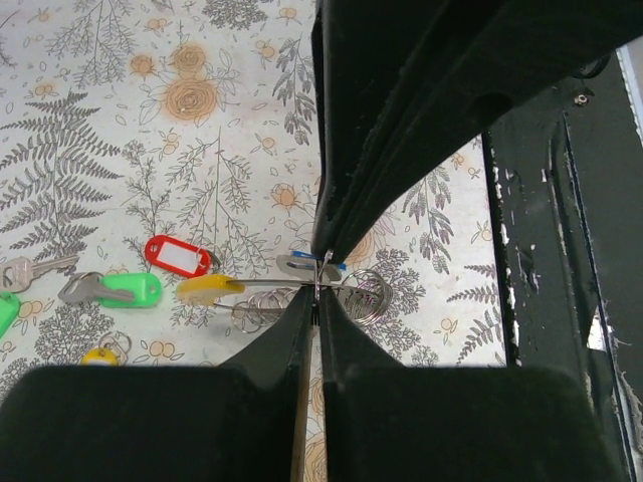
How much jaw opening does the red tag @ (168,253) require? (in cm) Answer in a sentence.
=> The span of the red tag @ (168,253) from edge to edge is 2.1 cm.
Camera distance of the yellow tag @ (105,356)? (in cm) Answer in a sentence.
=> The z-distance from the camera to the yellow tag @ (105,356) is 24.7 cm.
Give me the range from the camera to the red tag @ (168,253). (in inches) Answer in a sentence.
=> The red tag @ (168,253) lies at roughly 10.6 in from the camera.
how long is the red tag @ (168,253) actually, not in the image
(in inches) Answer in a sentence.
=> The longest measurement of the red tag @ (168,253) is around 1.9 in.
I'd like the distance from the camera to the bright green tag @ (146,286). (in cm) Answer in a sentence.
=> The distance between the lens and the bright green tag @ (146,286) is 25.6 cm.
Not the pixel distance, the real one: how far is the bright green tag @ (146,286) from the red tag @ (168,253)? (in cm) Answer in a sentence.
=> A string stretched from the bright green tag @ (146,286) to the red tag @ (168,253) would measure 2.7 cm.
